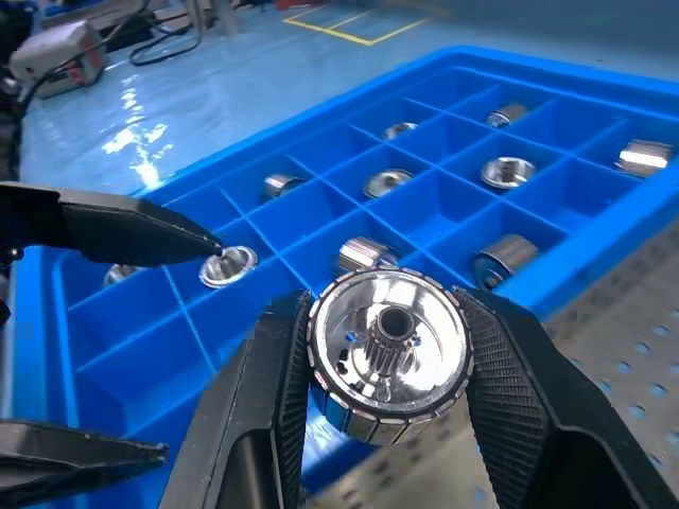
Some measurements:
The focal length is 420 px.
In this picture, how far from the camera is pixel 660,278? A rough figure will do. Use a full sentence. From the lens, pixel 660,278 is about 20 centimetres away.
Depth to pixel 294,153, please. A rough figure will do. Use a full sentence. Relative to the camera, pixel 294,153 sits at a depth of 30 centimetres.
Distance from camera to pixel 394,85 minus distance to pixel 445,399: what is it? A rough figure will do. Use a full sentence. Pixel 394,85 is more remote from the camera than pixel 445,399 by 24 centimetres.
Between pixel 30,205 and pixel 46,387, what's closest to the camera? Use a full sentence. Measured from the camera, the closer of pixel 30,205 and pixel 46,387 is pixel 30,205.
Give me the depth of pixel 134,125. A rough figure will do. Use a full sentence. Pixel 134,125 sits 54 centimetres from the camera.
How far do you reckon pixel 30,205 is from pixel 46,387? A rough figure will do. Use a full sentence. As the crow flies, pixel 30,205 to pixel 46,387 is 8 centimetres.
